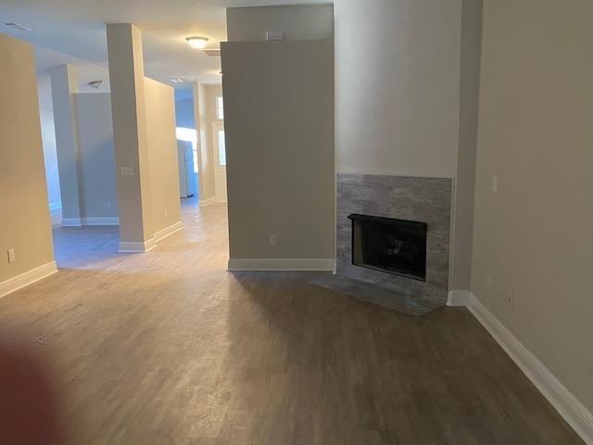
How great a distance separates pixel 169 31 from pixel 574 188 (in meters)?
5.94

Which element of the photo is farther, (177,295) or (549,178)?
(177,295)

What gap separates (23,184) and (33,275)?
1022mm

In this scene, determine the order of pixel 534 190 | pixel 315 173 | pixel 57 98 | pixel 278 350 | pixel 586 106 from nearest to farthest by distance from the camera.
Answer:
pixel 586 106 < pixel 534 190 < pixel 278 350 < pixel 315 173 < pixel 57 98

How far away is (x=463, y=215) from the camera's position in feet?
12.7

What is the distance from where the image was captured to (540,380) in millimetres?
2582

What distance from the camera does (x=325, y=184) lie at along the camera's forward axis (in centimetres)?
530

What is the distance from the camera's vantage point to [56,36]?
655cm

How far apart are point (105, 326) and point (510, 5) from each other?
153 inches

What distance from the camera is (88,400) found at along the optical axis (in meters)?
2.57

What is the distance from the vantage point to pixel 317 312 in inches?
155

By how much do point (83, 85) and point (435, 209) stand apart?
9747mm

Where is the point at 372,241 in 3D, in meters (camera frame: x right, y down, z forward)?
(0.81, 0.20, 4.79)

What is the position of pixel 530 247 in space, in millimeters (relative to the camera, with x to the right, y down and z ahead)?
(1421, 149, 2730)

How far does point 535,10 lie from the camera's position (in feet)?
8.77

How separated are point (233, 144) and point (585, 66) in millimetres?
3770

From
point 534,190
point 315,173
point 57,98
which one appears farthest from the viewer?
point 57,98

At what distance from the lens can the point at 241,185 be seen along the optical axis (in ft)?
17.5

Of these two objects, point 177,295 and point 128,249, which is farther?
point 128,249

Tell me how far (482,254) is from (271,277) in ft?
7.69

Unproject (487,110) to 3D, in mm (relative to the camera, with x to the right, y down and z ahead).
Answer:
(1483, -865, 3482)

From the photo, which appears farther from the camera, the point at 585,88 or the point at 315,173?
the point at 315,173

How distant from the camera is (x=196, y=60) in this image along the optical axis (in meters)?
8.70
